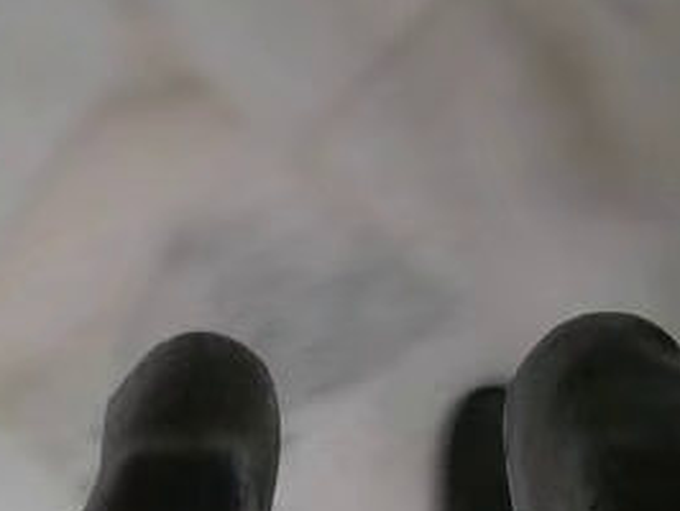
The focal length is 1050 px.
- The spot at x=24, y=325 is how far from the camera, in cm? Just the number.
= 59.3
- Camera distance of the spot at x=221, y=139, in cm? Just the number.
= 59.6
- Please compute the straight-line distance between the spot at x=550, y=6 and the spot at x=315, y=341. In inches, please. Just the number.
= 9.0
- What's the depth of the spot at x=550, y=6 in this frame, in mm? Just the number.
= 595
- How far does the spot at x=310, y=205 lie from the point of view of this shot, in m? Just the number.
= 0.592
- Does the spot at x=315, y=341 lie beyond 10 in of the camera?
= Yes
